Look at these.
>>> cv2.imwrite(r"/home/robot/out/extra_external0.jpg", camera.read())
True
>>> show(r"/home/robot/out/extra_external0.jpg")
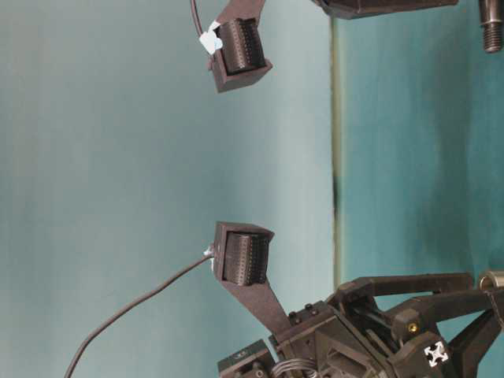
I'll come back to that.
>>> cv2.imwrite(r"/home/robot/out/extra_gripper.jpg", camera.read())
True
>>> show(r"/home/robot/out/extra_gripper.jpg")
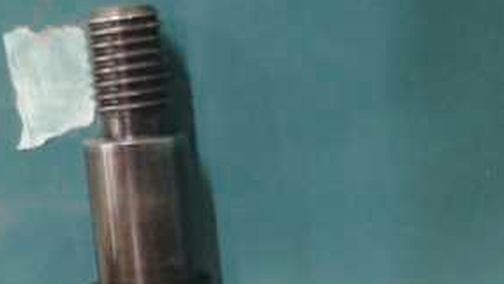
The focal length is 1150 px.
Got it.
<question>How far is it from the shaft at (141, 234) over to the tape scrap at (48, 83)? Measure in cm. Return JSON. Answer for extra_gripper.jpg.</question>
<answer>{"value_cm": 2.8}</answer>
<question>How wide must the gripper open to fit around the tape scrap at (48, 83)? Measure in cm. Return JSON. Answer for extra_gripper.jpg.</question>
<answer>{"value_cm": 1.2}</answer>
